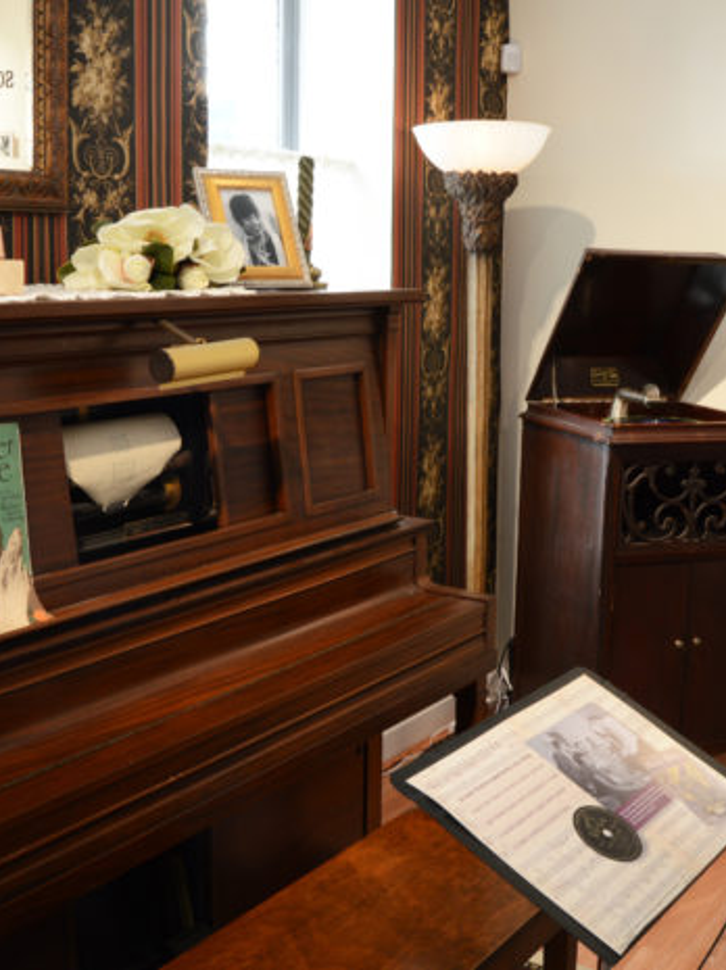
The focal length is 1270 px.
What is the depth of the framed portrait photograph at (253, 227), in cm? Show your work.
Endpoints: (196, 170), (311, 282)
True size ≈ 31.2 cm
Size in the image = √((311 - 196)² + (282 - 170)²) = 161 px
Depth = focal length × true size / size in the image = 1270 × 31.2 / 161 = 246.1 cm
